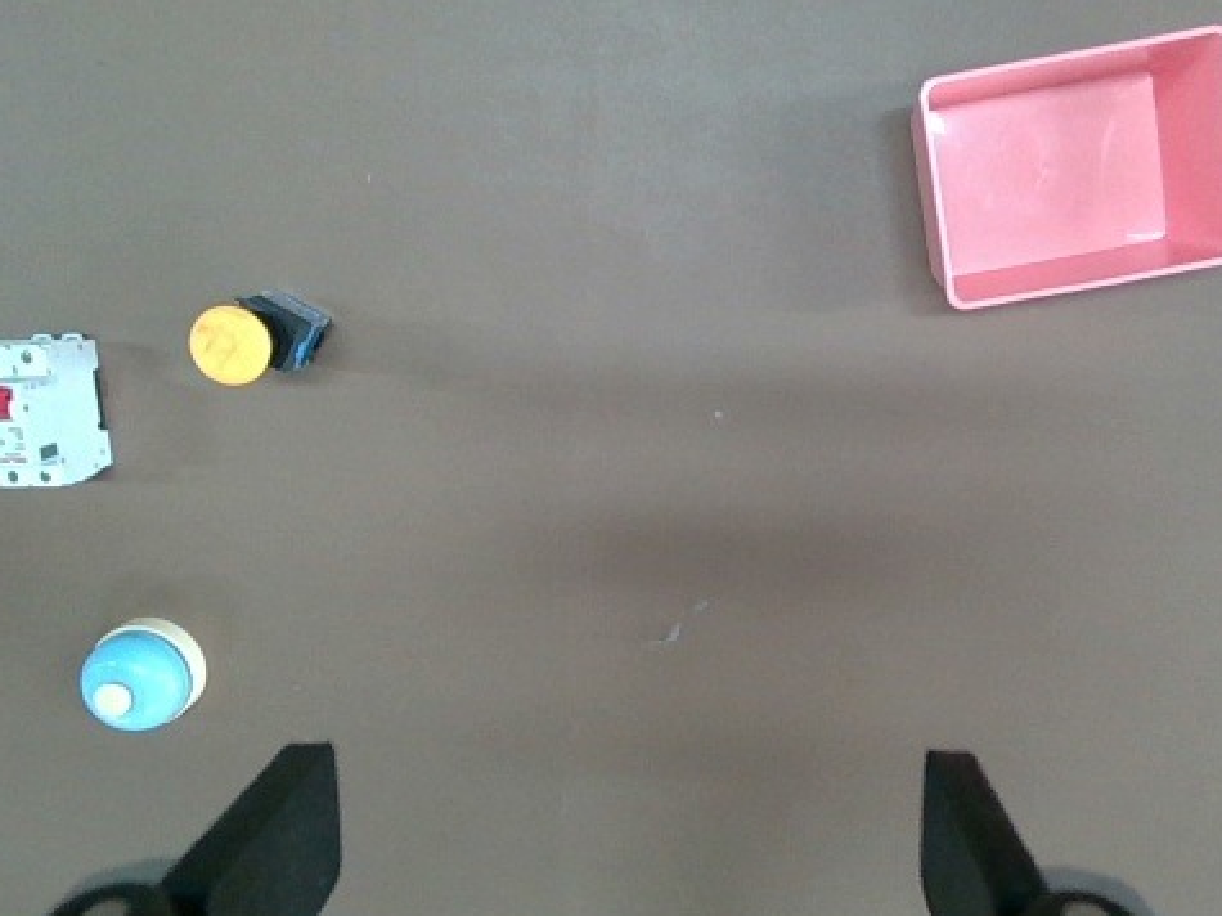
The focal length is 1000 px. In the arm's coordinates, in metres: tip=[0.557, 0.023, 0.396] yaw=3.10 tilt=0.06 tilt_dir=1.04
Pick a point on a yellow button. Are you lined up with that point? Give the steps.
Yellow button: at (227, 333)
Going straight down, the gripper lands at: (699, 400)
Offset right in the picture ≈ -0.226 m
Offset up in the picture ≈ 0.046 m
Picture right, in the arm's axes = (cos(yaw), sin(yaw)) = (cos(3.10), sin(3.10)) = (-0.999, 0.042)
Picture up, in the arm's axes = (-sin(yaw), cos(yaw)) = (-0.042, -0.999)
Move = offset right * picture right + offset up * picture up = -0.226 * (-0.999, 0.042) + 0.046 * (-0.042, -0.999) = (0.224, -0.055) m
Target = tip + move = (0.557, 0.023) + (0.224, -0.055) = (0.781, -0.032) m
Length of the move = sqrt(0.224^2 + (-0.055)^2) = 0.231 m
Lined up (within 0.02 m)? 0.231 >= 0.02, so no
